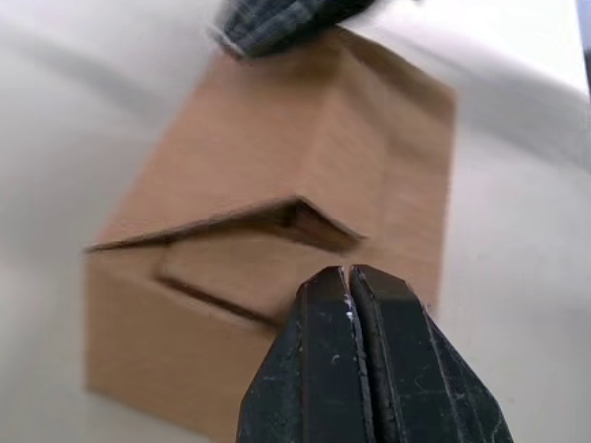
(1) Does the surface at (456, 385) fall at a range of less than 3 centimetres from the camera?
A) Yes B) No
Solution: B
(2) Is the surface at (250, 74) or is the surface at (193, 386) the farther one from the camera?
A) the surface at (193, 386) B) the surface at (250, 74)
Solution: B
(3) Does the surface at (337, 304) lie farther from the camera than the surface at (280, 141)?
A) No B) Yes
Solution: A
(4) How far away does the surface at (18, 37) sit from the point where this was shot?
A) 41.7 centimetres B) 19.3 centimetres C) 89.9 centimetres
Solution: B
